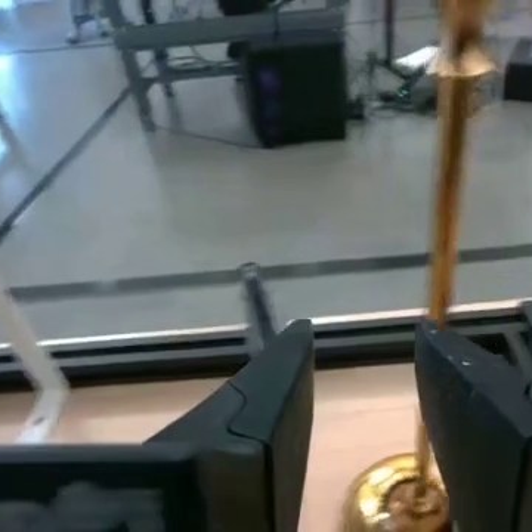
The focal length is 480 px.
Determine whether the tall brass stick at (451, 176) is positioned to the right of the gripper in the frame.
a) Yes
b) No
a
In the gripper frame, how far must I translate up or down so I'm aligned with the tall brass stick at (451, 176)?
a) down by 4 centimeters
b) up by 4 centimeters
b
